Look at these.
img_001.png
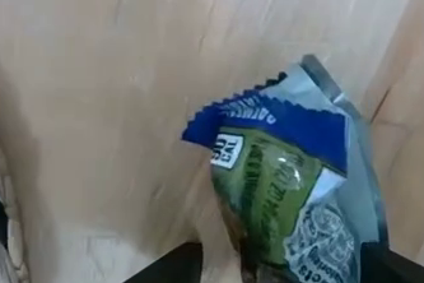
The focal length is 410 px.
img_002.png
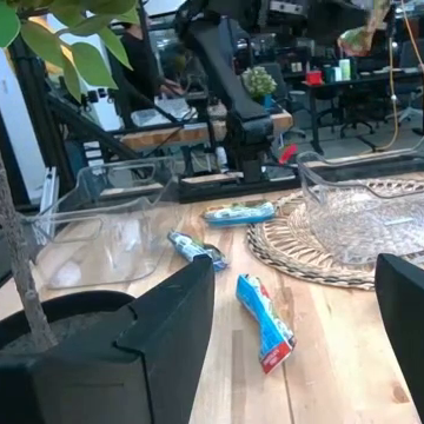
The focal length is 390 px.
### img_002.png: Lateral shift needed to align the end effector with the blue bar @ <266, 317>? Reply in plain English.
The lateral move that lines the hand up with the blue bar @ <266, 317> is 11 mm left.

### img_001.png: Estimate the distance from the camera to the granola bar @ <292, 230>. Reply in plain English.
Seen from the camera, the granola bar @ <292, 230> lies at a depth of 80 mm.

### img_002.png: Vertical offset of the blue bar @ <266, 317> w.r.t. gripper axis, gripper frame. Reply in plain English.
Measured in the wrist cam image, the blue bar @ <266, 317>'s vertical distance from the end effector's aim line is 155 mm down.

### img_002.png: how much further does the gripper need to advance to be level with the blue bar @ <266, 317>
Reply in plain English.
The gripper's remaining advance to be level with the blue bar @ <266, 317> is 192 mm.

